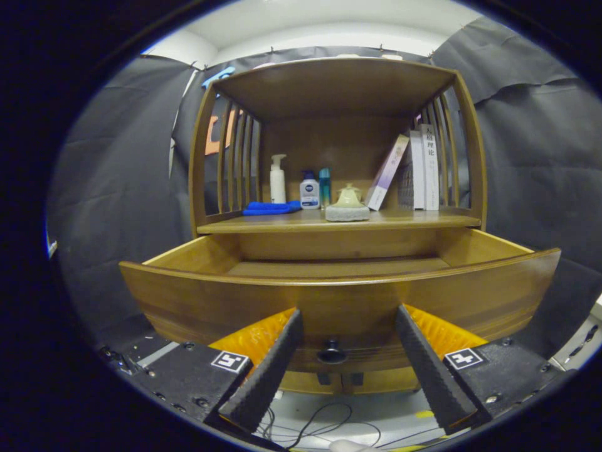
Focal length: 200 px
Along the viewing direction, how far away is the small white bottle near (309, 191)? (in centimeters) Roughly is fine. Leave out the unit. 63
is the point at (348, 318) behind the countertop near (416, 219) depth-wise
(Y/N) N
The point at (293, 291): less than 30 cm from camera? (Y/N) Y
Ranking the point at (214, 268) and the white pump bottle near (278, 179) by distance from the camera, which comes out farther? white pump bottle near (278, 179)
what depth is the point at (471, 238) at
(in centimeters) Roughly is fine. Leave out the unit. 25
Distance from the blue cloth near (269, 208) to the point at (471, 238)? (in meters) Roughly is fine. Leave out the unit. 0.49
